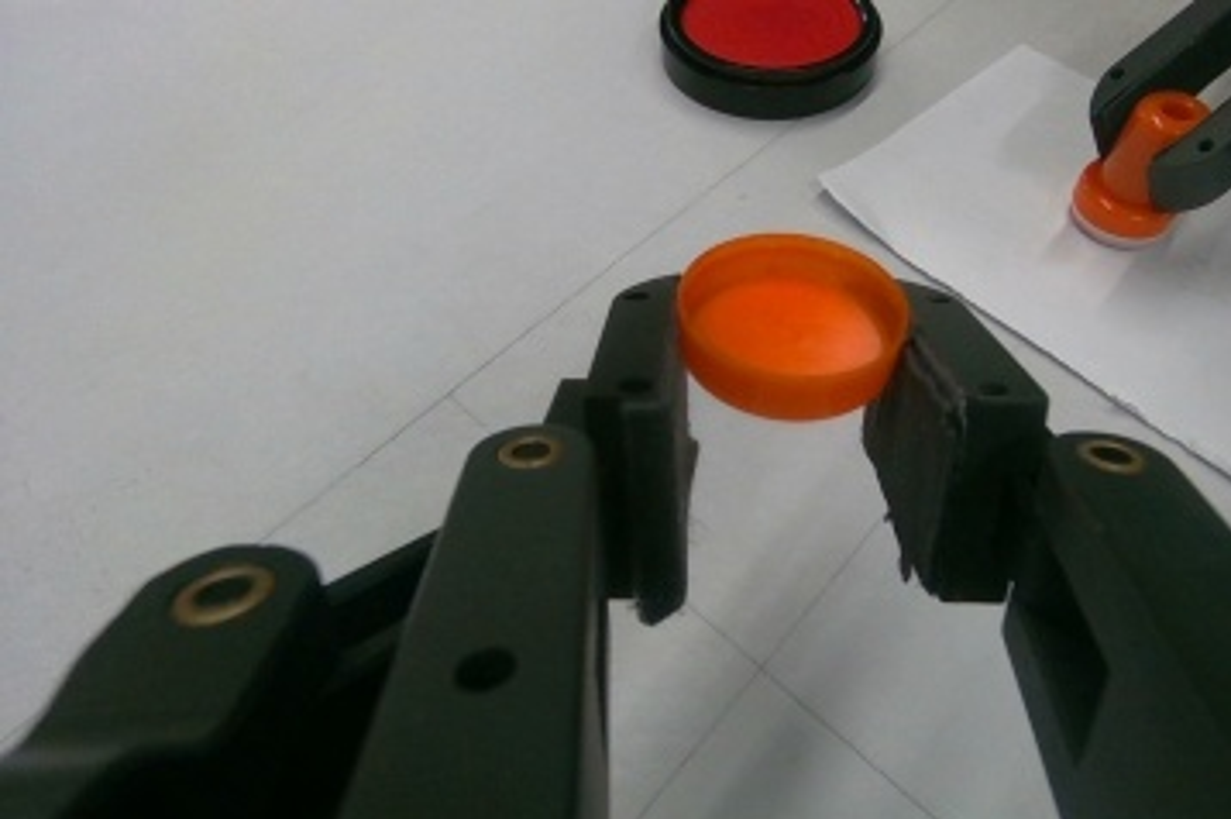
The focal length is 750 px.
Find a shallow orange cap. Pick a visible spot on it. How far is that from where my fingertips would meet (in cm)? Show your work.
Where the fingertips would meet: pixel (762, 380), depth ≈ 10.8 cm
Shallow orange cap: pixel (792, 307), depth ≈ 10.7 cm
Forward = object depth − fingertip depth = 10.7 − 10.8 = -0.1 cm
Right of the fingertips ≈ 0.4 cm
Down from the fingertips ≈ -1.0 cm
Distance = √(forward² + right² + down²) = √((-0.1)² + 0.4² + (-1.0)²) = 1.1 cm
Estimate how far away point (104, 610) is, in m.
0.140
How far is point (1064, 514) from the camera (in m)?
0.073
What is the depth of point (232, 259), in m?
0.190
